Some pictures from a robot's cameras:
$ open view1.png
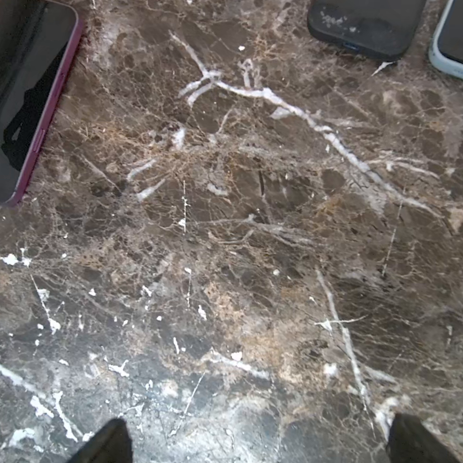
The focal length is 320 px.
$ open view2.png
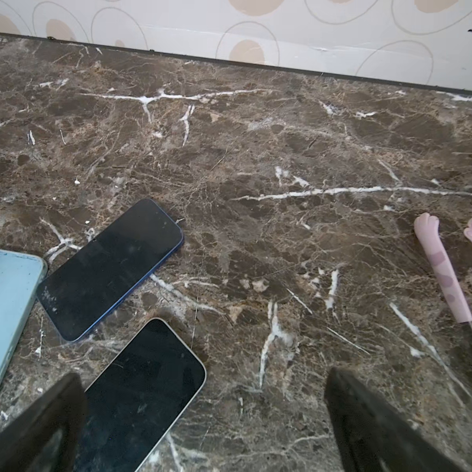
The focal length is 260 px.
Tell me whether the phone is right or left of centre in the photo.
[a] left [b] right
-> a
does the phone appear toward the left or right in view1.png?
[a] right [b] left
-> b
